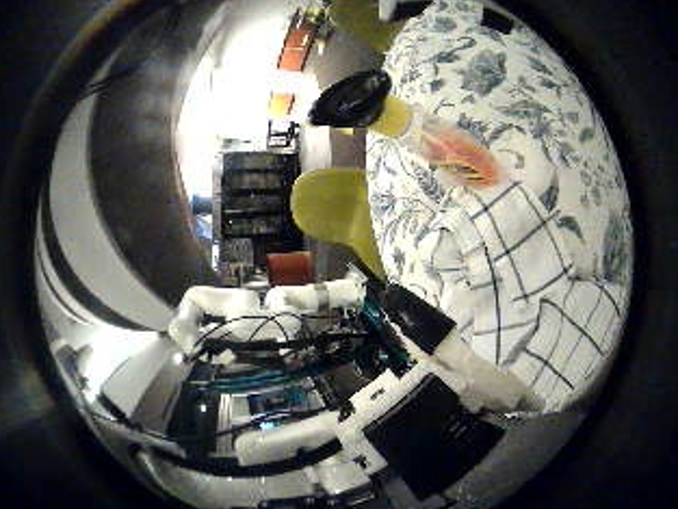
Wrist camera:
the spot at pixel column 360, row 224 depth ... 98.1 cm
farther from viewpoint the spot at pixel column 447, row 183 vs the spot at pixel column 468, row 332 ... the spot at pixel column 447, row 183
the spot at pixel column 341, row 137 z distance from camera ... 207.0 cm
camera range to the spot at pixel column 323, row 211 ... 93.2 cm
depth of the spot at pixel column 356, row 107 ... 7.8 cm
